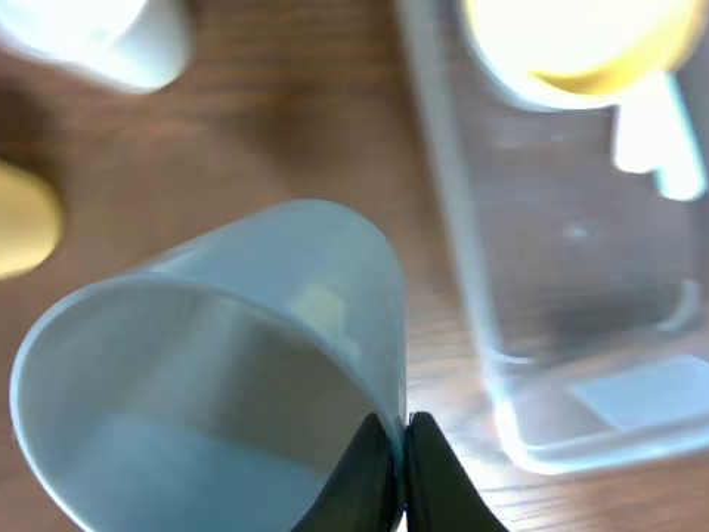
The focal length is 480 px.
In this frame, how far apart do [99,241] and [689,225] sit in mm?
372

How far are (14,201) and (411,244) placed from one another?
21.2 centimetres

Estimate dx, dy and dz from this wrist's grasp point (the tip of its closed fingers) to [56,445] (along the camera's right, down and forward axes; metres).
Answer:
(-0.070, 0.005, 0.013)

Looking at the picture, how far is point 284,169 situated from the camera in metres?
0.298

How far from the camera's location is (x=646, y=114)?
28.3cm

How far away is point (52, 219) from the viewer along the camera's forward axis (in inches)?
11.33

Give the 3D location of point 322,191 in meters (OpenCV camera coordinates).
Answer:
(-0.019, -0.046, 0.298)

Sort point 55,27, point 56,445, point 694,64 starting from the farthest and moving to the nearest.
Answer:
1. point 694,64
2. point 55,27
3. point 56,445

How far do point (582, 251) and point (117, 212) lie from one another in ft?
0.952

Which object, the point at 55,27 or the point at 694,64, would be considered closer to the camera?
the point at 55,27

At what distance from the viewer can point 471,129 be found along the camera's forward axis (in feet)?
0.970

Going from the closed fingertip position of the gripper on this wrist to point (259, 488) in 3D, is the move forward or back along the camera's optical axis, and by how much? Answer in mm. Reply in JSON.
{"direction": "forward", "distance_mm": 32}

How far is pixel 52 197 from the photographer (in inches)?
11.76

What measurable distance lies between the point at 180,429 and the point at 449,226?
0.683 feet

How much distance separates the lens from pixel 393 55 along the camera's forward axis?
29.4cm

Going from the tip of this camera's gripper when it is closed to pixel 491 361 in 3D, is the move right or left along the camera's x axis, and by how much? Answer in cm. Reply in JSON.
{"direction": "right", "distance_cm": 8.1}

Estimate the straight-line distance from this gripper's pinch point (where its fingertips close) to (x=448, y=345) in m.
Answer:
0.213

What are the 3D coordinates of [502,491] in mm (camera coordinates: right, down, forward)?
(97, 147, 304)

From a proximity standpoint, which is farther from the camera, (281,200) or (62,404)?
(281,200)

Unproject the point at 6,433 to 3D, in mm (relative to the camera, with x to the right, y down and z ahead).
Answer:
(-211, 102, 305)

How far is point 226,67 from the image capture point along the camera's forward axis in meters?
0.295

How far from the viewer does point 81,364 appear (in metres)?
0.115

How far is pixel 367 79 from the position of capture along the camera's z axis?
295 millimetres

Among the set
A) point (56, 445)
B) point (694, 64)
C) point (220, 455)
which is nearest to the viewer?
point (56, 445)

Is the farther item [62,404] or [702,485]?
[702,485]

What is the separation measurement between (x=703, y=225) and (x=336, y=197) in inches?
9.45

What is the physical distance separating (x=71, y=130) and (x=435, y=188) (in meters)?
0.221
